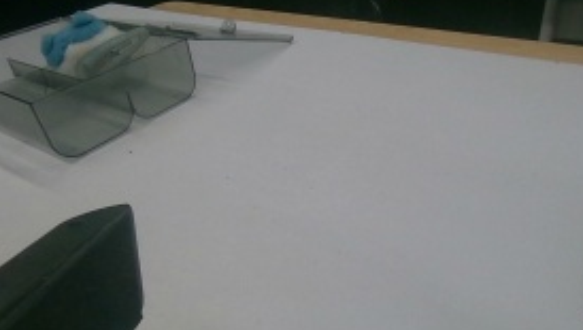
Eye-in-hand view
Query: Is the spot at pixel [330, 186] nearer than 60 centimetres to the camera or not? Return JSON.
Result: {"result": true}
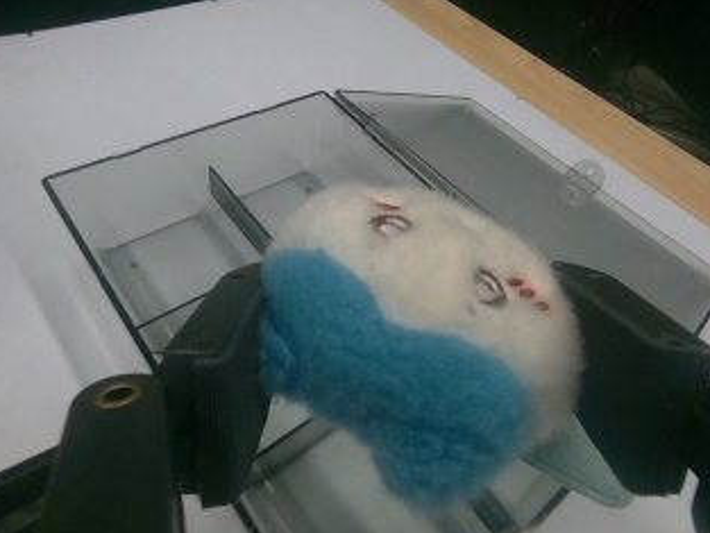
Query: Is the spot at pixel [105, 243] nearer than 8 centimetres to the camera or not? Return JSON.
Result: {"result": false}
